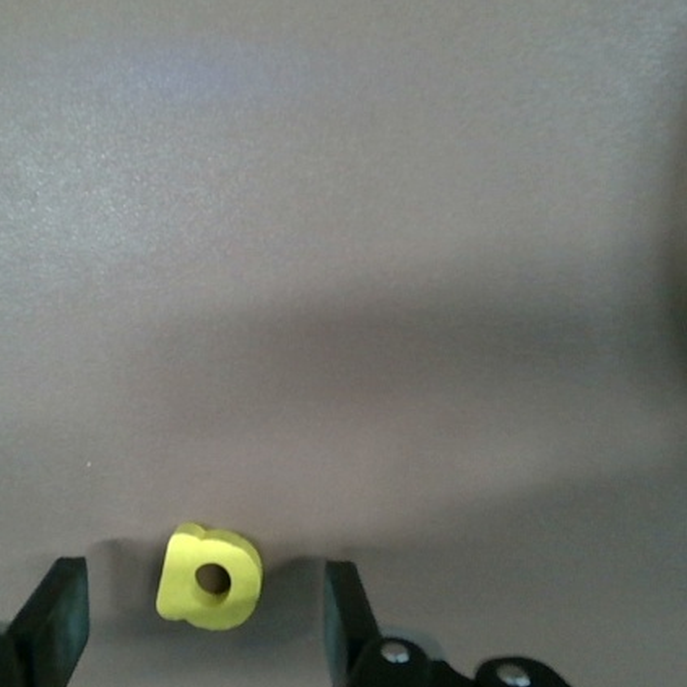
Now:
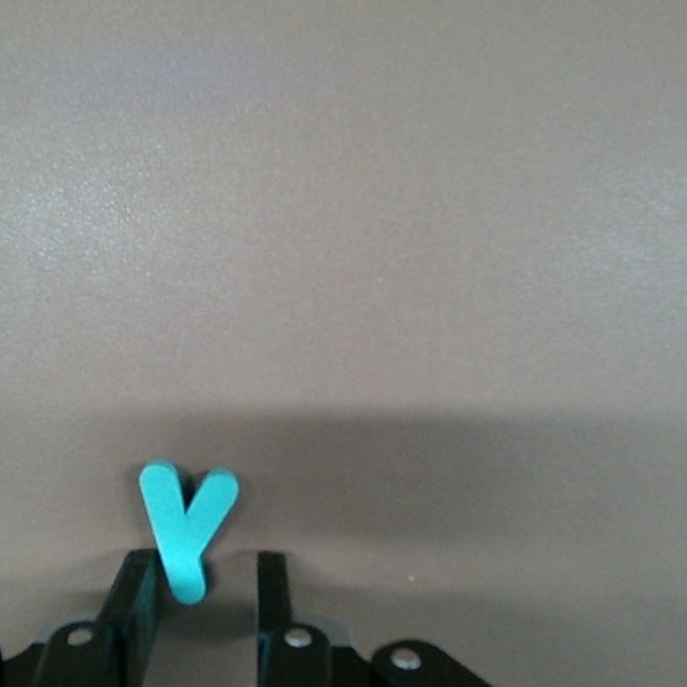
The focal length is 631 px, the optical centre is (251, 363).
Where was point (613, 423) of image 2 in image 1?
[237, 259]
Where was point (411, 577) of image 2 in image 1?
[87, 464]
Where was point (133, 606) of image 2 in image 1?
on the gripper
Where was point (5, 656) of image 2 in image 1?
on the gripper
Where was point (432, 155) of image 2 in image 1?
out of view
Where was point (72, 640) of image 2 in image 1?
on the gripper
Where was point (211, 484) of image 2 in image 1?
out of view
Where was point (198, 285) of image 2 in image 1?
out of view
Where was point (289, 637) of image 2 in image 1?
on the gripper
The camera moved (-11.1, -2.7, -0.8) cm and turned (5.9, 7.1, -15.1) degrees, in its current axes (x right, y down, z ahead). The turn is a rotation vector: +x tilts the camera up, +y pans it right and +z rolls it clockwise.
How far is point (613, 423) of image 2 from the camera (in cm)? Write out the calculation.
In image 1: (237, 259)
Lens distortion: small
Corrected for the turn = (237, 259) rotated by (-5.9, -7.1, 15.1) degrees = (179, 313)
Parallax in x = 179 - 613 = -434 px
Pixels from centre = 179 - 251 = -72 px
Depth = (focal length * move right - pixels from centre * move ahead) / parallax = (631 * (-11.1) - (-72) * (-0.8)) / (-434) = (-7004.1 - 57.6) / (-434) = -7061.7 / (-434) = 16.3 cm
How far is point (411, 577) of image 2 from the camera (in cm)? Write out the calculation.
In image 1: (87, 464)
Lens distortion: small
Corrected for the turn = (87, 464) rotated by (-5.9, -7.1, 15.1) degrees = (-34, 477)
Parallax in x = -34 - 411 = -445 px
Pixels from centre = -34 - 251 = -285 px
Depth = (focal length * move right - pixels from centre * move ahead) / parallax = (631 * (-11.1) - (-285) * (-0.8)) / (-445) = (-7004.1 - 228) / (-445) = -7232.1 / (-445) = 16.3 cm
